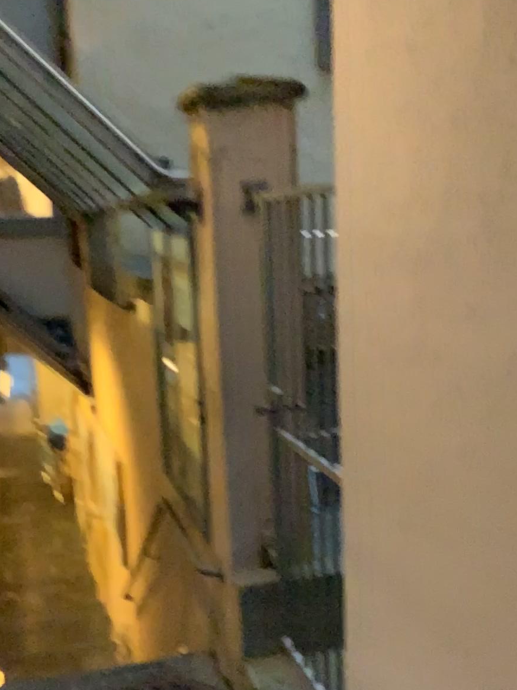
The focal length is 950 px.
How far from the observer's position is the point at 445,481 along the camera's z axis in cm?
172

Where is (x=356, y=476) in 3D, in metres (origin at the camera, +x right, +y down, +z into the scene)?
(0.23, 0.31, 2.20)

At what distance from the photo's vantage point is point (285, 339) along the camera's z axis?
348 cm

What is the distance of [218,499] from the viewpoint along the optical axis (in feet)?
12.0

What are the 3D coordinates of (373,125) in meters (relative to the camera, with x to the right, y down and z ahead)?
(0.23, -0.43, 1.92)

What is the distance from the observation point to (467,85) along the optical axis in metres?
1.55

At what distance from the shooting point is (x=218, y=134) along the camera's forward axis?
141 inches

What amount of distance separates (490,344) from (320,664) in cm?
224

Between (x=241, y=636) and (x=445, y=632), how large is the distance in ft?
6.48

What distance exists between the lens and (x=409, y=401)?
1.87m

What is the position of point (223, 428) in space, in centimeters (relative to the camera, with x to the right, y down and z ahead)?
(-14, 32, 362)

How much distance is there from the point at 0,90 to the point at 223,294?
1.43 metres

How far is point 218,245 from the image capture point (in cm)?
363

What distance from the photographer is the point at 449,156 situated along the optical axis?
163 centimetres

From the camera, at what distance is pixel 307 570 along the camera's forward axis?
10.7 feet
